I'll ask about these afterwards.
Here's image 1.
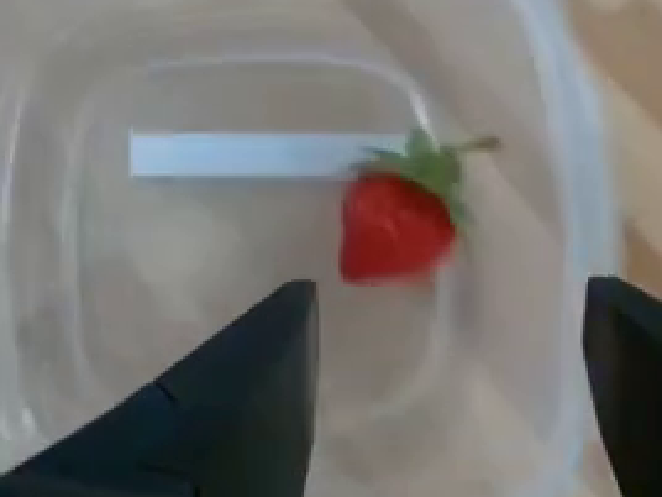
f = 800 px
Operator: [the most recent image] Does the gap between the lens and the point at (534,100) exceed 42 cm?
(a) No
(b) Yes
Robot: (a) No
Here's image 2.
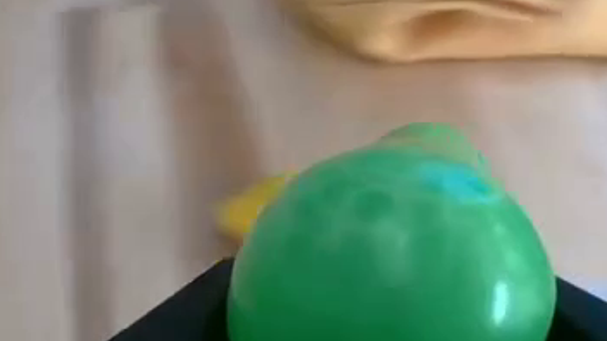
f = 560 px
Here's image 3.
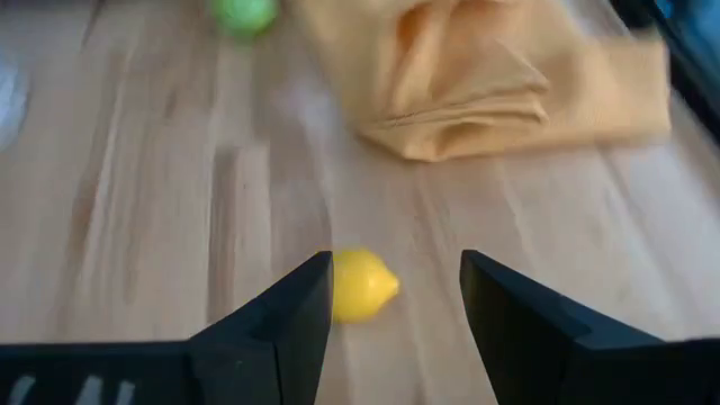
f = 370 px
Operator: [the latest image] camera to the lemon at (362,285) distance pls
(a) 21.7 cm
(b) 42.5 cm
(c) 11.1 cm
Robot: (a) 21.7 cm
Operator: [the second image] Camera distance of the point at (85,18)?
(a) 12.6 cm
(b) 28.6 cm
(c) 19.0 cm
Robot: (b) 28.6 cm
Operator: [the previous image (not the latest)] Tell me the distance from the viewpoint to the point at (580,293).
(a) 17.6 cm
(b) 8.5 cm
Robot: (b) 8.5 cm
